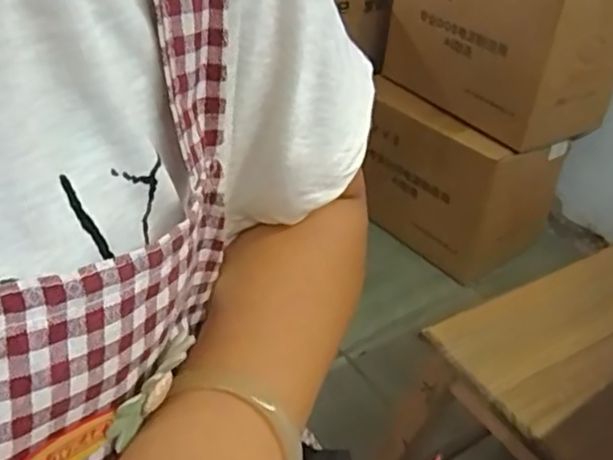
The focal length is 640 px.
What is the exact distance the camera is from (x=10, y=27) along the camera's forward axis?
0.17 m

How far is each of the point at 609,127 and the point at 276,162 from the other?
4.828 feet

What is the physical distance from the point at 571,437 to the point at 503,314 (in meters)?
0.14

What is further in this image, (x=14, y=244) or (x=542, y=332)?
(x=542, y=332)

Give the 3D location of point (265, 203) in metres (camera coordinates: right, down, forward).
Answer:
(-0.019, -0.013, 0.311)

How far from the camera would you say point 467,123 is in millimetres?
1374

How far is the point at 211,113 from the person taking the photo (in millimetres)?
231

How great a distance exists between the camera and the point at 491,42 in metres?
1.30

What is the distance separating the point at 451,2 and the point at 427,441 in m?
0.94

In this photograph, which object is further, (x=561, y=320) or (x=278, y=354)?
(x=561, y=320)

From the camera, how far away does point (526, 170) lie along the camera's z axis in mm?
1557

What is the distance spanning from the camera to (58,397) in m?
0.19

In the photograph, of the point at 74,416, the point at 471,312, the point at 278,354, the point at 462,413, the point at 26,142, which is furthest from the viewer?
the point at 462,413

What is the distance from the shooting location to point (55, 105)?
0.18 m

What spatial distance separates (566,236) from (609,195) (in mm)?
156

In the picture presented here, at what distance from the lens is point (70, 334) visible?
7.28 inches

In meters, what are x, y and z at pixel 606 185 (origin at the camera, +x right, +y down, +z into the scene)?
(0.756, -0.112, 1.569)

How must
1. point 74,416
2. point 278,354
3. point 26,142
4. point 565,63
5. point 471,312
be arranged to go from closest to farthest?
point 26,142, point 74,416, point 278,354, point 471,312, point 565,63

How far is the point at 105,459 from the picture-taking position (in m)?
0.22

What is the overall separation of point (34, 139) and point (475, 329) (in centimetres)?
57.3

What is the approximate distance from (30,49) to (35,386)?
3.59 inches

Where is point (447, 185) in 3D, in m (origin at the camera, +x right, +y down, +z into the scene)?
(0.329, -0.105, 1.465)
